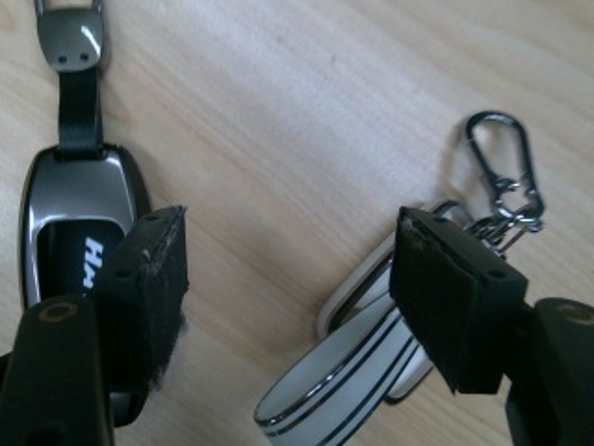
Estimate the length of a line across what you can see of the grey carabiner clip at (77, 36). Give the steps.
Actual size ≈ 1.9 cm
Opposite edges: (39, 36), (104, 36)
Apparent size = 104 − 39 = 65 px
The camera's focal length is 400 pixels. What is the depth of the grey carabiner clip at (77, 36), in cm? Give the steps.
Depth = focal length × actual size ÷ apparent size = 400 × 1.9 ÷ 65 = 11.7 cm
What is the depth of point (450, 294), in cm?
7.8
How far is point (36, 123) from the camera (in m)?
0.134
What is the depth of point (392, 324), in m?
0.118
